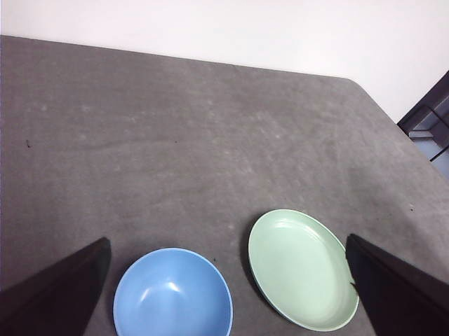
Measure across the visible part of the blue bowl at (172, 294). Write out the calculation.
Real size ≈ 13.4 cm
Opposite edges: (116, 291), (229, 291)
Apparent size = 229 - 116 = 113 px
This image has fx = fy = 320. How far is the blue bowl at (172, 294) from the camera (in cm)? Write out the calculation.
Depth = focal length * real size / apparent size = 320 * 13.4 / 113 = 37.9 cm
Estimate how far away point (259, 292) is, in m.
0.470
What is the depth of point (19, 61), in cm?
58.2
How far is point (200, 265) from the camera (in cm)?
41.5
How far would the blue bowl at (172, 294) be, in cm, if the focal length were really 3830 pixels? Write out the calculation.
Depth = focal length * real size / apparent size = 3830 * 13.4 / 113 = 454.2 cm
